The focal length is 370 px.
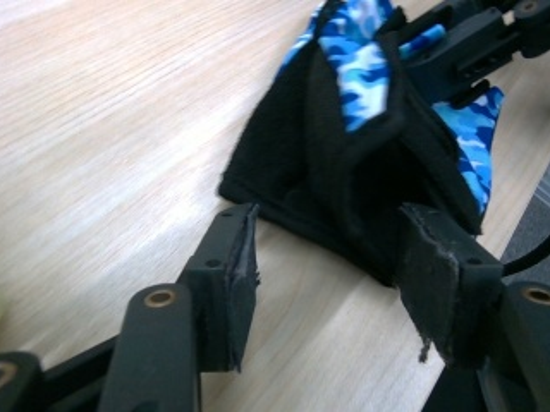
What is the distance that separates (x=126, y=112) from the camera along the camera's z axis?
5.27 inches

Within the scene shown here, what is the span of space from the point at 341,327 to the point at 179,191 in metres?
0.07

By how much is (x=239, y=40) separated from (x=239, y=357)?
0.13 m

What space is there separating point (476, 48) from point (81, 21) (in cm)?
15.0

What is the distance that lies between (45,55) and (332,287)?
0.13 metres

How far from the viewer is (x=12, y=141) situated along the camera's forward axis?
120 millimetres

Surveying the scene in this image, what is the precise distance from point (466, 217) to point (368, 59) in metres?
0.06

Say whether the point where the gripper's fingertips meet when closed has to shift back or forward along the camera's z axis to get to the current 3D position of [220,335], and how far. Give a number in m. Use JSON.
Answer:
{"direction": "back", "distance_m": 0.040}

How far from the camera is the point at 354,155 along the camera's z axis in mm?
101

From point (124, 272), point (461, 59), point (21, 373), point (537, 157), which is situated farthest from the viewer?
point (537, 157)

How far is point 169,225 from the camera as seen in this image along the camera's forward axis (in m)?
0.12

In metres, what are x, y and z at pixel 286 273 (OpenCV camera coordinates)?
(0.004, 0.022, 0.120)

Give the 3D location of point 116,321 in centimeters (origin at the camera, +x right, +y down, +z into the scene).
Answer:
(-4.3, 3.1, 10.4)

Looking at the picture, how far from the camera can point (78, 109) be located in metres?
0.13

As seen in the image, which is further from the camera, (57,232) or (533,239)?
(533,239)

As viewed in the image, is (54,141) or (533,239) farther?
(533,239)

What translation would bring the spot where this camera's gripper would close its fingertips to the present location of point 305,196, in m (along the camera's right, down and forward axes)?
(-0.007, -0.011, 0.013)

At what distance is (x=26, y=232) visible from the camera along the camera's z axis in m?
0.11

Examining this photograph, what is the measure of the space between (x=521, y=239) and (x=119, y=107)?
1117 mm

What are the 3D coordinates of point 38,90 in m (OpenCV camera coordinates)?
(-0.079, -0.039, 0.130)

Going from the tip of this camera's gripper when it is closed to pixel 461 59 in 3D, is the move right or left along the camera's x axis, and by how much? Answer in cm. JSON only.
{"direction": "right", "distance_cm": 5.2}

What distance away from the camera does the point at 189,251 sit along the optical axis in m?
0.12

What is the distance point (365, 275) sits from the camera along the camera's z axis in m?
0.13

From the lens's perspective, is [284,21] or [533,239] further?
[533,239]

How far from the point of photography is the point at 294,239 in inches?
4.97

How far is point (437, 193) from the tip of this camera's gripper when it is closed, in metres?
0.03

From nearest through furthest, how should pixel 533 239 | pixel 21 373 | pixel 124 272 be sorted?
pixel 21 373 → pixel 124 272 → pixel 533 239
